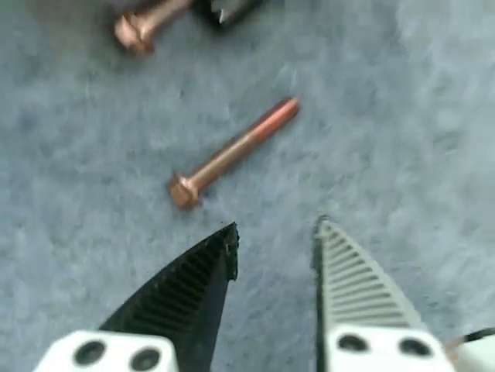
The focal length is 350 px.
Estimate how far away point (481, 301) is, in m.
0.21
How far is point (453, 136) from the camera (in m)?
0.20
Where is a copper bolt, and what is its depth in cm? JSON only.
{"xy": [184, 189], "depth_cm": 16.4}
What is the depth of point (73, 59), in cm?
15.7
